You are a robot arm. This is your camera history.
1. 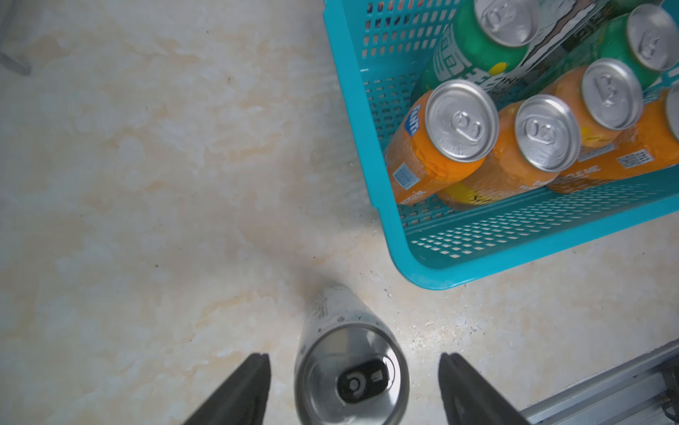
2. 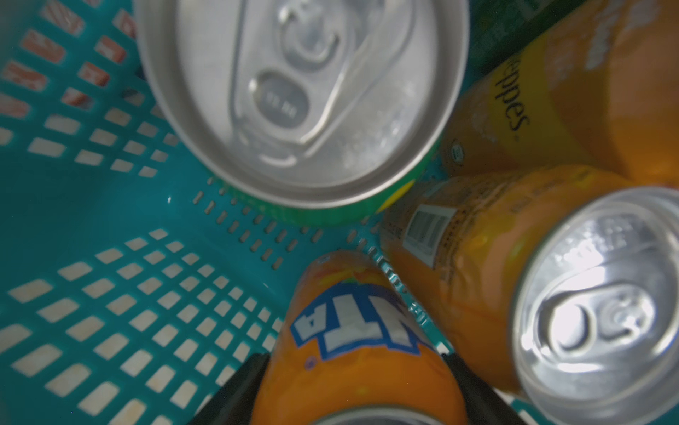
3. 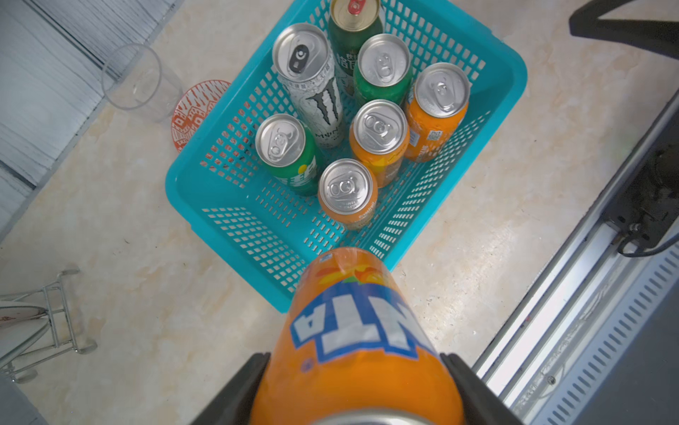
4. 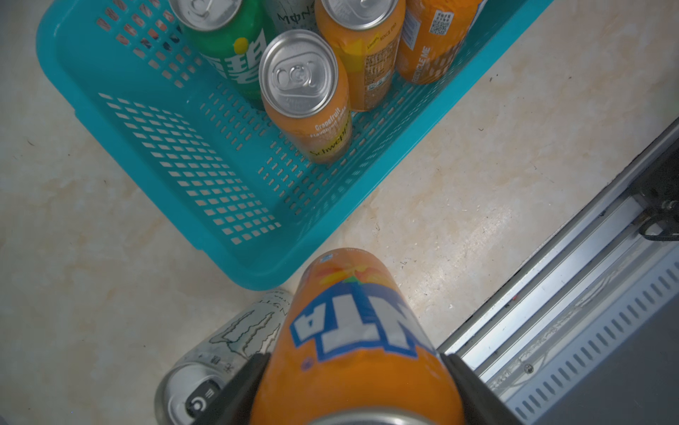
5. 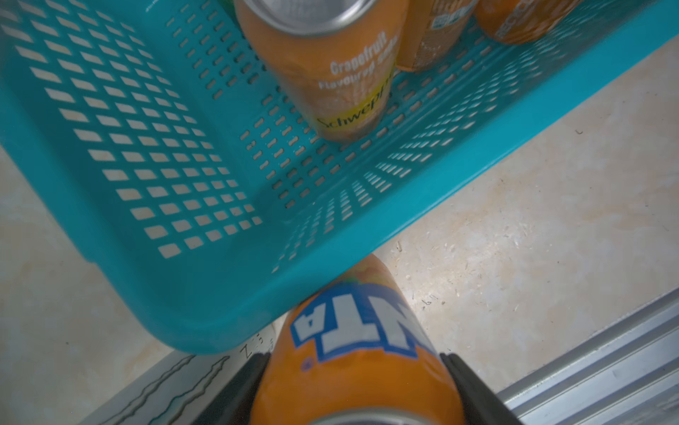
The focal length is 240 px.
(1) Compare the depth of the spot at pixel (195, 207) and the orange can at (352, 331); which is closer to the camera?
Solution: The orange can at (352, 331)
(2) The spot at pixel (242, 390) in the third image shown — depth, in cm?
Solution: Approx. 7.1 centimetres
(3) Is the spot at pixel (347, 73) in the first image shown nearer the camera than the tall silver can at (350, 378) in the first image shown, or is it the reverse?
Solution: The tall silver can at (350, 378) in the first image shown
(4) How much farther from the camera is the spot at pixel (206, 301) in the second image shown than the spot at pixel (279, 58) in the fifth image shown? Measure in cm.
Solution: 4.5 centimetres
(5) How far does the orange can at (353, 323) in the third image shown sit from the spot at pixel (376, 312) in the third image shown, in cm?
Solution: Approx. 0.9 centimetres
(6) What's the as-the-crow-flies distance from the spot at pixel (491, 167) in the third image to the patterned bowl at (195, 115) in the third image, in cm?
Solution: Approx. 43.2 centimetres
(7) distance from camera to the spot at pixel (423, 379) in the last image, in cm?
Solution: Approx. 6.2 centimetres
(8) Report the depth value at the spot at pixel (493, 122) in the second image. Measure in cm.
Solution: Approx. 10.2 centimetres
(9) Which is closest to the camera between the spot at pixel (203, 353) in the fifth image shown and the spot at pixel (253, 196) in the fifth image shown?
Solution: The spot at pixel (203, 353) in the fifth image shown
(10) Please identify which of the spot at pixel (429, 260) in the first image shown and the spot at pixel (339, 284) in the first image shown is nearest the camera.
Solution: The spot at pixel (429, 260) in the first image shown
